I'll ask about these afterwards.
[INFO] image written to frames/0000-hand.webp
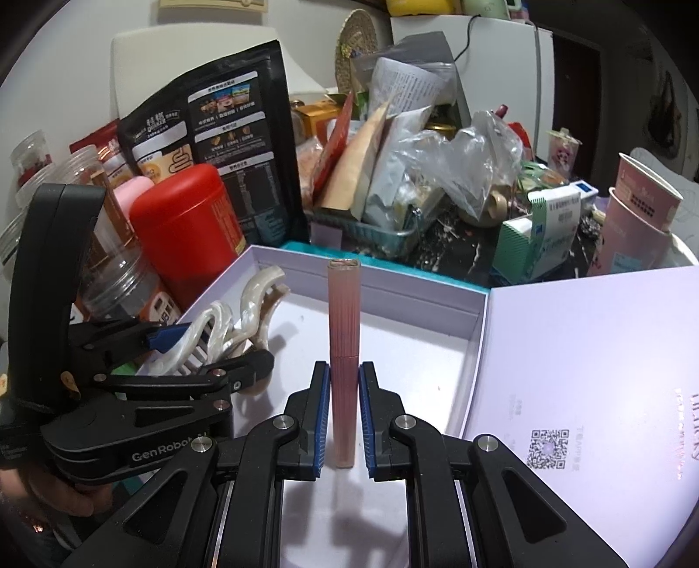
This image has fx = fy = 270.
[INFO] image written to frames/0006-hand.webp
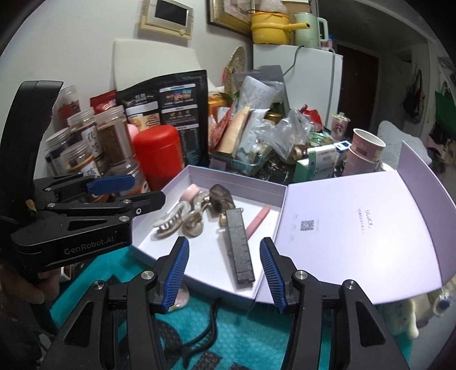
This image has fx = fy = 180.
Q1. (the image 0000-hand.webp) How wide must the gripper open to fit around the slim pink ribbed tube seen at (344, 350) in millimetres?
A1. 12 mm

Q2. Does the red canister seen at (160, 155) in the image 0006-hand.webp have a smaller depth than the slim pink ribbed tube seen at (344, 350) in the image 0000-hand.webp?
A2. no

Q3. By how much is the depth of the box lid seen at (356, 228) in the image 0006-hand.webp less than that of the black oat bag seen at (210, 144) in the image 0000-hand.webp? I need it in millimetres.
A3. 70 mm

